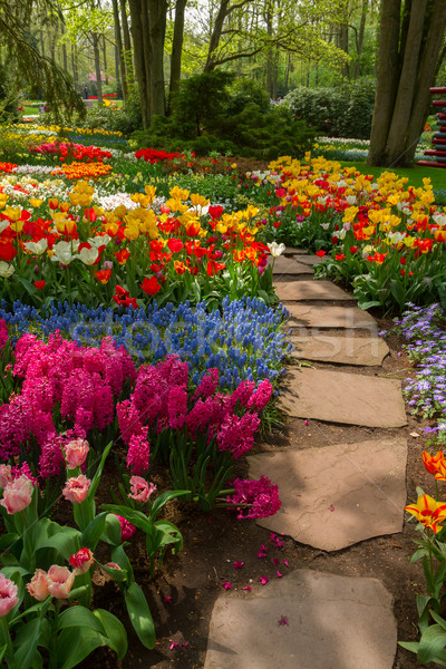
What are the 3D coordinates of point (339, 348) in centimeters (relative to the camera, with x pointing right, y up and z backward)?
(86, -10, -364)

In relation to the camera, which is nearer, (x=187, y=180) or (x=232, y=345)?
(x=232, y=345)

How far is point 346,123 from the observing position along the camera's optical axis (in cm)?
2291

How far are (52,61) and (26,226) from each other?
5531 millimetres

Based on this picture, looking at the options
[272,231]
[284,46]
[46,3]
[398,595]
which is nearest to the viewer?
[398,595]

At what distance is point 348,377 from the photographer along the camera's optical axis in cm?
325

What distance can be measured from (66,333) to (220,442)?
56.9 inches

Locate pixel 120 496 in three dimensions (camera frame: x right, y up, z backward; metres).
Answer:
(-0.42, -0.67, -2.04)

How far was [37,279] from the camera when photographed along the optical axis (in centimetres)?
354

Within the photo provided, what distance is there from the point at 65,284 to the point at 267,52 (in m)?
19.6

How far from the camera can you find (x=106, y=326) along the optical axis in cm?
312

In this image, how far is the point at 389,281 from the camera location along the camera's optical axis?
422 cm

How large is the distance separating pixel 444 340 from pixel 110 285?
2.40m

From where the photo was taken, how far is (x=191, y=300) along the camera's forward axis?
3.67 metres

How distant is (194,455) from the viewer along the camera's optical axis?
234 centimetres

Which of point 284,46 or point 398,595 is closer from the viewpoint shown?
point 398,595

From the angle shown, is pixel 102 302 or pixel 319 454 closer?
pixel 319 454

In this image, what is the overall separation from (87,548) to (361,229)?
382 centimetres

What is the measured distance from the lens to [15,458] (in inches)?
76.7

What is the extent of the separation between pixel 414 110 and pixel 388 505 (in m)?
10.3

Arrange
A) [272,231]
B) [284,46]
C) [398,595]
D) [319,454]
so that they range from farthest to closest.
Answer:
[284,46]
[272,231]
[319,454]
[398,595]

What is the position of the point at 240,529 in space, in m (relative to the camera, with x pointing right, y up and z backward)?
(0.07, -0.79, -2.01)

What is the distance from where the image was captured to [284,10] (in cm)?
1842
